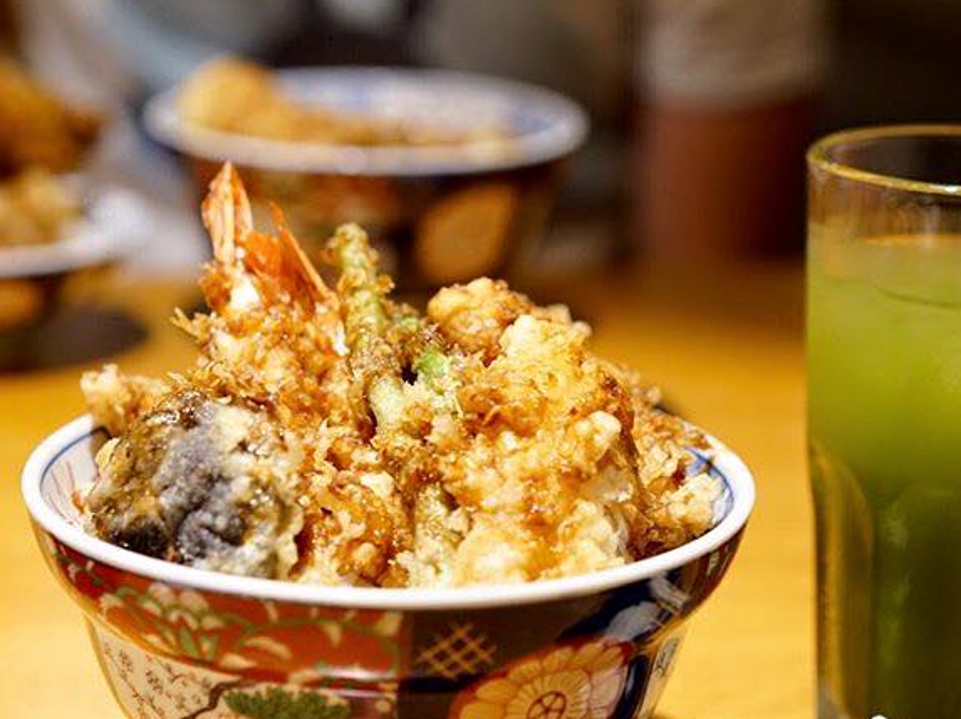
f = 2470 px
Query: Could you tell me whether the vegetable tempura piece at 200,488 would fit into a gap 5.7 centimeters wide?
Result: yes
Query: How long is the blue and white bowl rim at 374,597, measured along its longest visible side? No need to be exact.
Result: Estimated 14 centimeters.
